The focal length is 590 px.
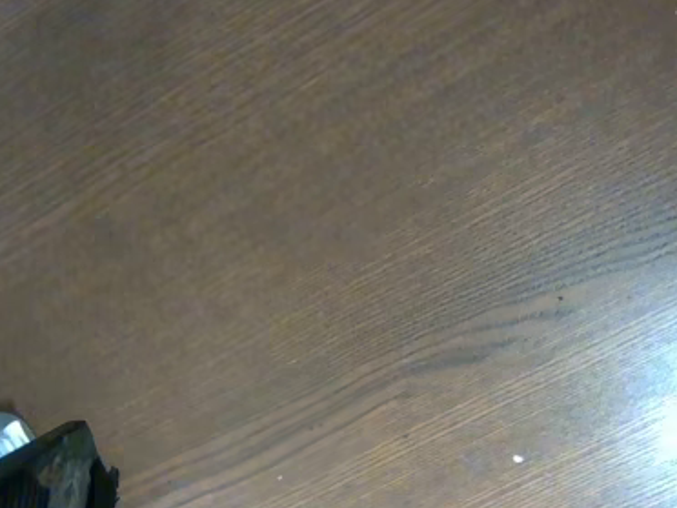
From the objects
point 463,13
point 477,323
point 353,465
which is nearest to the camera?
point 463,13

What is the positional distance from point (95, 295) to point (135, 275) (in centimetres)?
2.6

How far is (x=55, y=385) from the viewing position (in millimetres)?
345

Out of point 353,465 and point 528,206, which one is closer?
point 528,206

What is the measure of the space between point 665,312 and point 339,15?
0.226 metres

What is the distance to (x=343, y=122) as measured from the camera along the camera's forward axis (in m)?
0.302

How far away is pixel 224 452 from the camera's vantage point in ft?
1.106

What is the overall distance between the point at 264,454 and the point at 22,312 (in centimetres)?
15.6

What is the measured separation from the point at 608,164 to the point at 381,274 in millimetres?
128

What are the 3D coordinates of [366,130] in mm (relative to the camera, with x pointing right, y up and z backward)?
(15, 64, -301)

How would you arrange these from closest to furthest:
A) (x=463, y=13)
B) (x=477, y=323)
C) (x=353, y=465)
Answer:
(x=463, y=13) < (x=477, y=323) < (x=353, y=465)

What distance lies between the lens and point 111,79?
315 mm

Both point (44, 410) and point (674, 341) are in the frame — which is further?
point (44, 410)

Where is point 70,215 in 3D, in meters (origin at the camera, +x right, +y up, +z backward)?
(-0.144, 0.021, -0.329)

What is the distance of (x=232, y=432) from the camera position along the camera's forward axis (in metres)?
0.335

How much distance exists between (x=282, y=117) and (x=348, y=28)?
0.183 feet

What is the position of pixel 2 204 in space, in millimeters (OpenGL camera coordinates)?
(-182, 27, -333)

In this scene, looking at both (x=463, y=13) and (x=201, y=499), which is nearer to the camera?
(x=463, y=13)

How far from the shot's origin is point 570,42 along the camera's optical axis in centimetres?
28.1

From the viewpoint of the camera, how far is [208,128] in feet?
1.023

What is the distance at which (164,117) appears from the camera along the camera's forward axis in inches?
12.36

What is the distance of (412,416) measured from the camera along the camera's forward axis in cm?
32.0

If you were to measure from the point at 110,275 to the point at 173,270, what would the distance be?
36 millimetres
